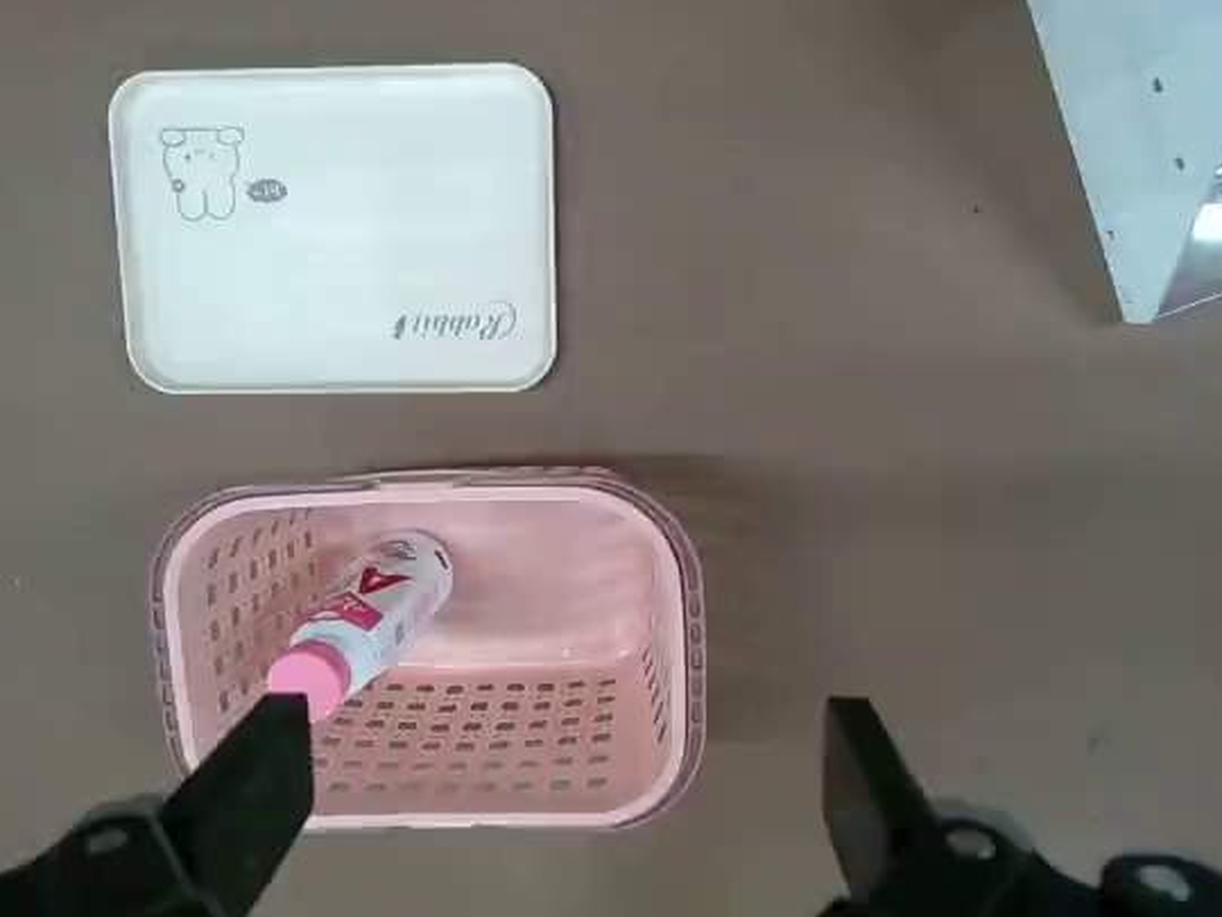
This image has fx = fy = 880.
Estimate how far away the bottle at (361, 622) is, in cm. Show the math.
Real span ≈ 5.4 cm
Edge pixels: (329, 596), (401, 655)
Span in pixels = sqrt((401 - 329)^2 + (655 - 596)^2) = 93 px
Distance = focal length * real span / span in pixels = 880 * 5.4 / 93 = 51.1 cm
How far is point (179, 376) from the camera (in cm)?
63.1
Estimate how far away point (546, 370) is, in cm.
61.9
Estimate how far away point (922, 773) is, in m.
0.649
